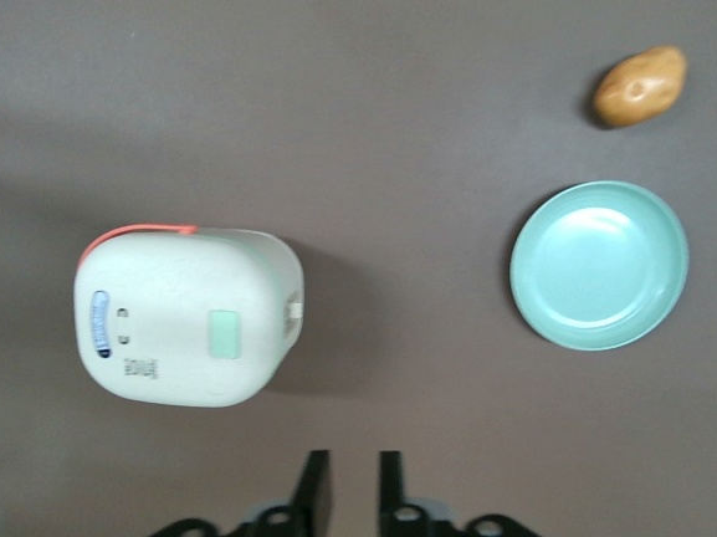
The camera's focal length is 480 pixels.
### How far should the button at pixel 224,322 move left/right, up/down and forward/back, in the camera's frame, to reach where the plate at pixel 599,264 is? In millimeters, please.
right 397 millimetres, up 62 millimetres, forward 137 millimetres

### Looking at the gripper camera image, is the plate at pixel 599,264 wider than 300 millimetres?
no

